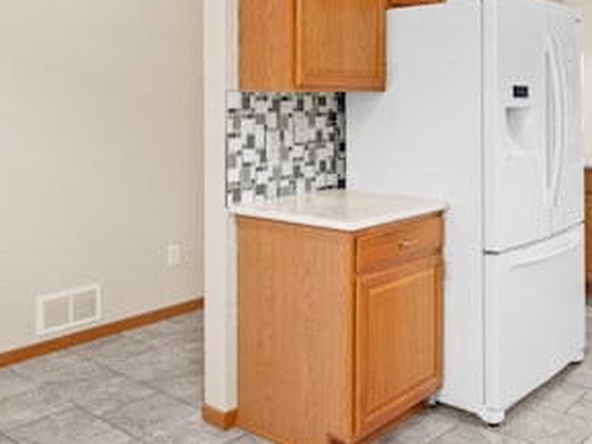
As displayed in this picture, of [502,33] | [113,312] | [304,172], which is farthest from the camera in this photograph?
[113,312]

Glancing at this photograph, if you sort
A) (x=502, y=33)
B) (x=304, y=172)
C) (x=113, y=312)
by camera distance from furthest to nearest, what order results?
(x=113, y=312), (x=304, y=172), (x=502, y=33)

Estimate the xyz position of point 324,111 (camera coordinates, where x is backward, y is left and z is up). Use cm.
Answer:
(-339, -14, 53)

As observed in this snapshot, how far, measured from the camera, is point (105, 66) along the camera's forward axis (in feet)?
13.3

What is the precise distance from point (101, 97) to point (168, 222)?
2.86 feet

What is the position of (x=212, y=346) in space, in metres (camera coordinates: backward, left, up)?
(-3.09, 0.33, -0.50)

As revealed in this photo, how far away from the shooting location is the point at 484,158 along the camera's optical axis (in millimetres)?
2817

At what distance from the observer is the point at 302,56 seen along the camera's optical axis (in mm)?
2729

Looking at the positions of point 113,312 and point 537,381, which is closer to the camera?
point 537,381

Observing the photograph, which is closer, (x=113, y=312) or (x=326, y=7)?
(x=326, y=7)

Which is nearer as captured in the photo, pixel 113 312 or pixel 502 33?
pixel 502 33

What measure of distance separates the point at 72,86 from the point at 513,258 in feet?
8.11

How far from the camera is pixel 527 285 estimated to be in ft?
10.0

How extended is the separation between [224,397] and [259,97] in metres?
1.23

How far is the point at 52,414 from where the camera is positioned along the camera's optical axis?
3253 mm

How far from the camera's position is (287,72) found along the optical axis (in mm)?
2731

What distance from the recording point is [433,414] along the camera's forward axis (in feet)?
10.2

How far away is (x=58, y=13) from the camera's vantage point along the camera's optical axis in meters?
3.83

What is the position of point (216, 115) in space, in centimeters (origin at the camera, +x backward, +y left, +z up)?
(-296, 32, 44)

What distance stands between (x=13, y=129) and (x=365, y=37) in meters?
1.89

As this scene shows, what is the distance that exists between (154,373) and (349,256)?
1532 mm

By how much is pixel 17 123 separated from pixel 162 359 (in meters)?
1.40

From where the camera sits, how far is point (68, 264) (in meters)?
4.05
